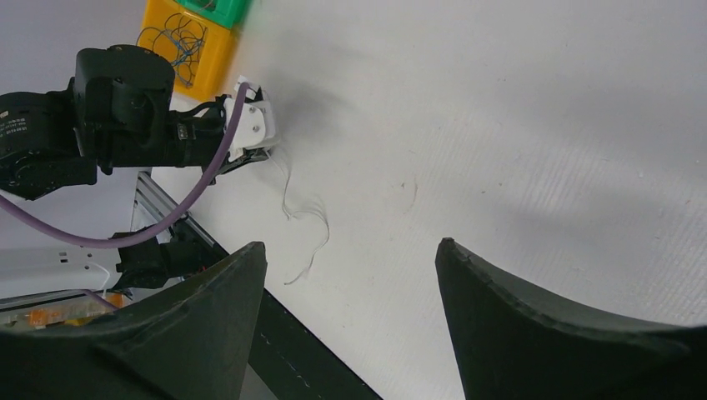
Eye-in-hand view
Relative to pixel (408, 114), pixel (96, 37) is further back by 275 mm.
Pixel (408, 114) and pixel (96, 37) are 636 mm apart.
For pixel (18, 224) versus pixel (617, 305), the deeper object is pixel (18, 224).
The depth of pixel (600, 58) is 276 mm.
